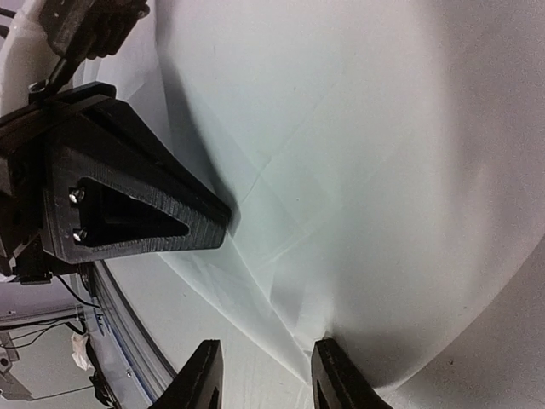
In camera coordinates, the spot at pixel (x=214, y=365) has a depth of 8 cm.
Relative to the camera, the spot at pixel (x=269, y=155) sits at a depth of 11 cm.
Of the spot at pixel (x=97, y=377) and the spot at pixel (x=66, y=216), the one with the larger depth is the spot at pixel (x=97, y=377).
The distance between the camera and the spot at pixel (x=91, y=44) comes out to 9 cm.
The z-distance from the camera to the spot at pixel (x=271, y=384) is 12 cm.
The camera sees the spot at pixel (x=252, y=77) at a depth of 11 cm.
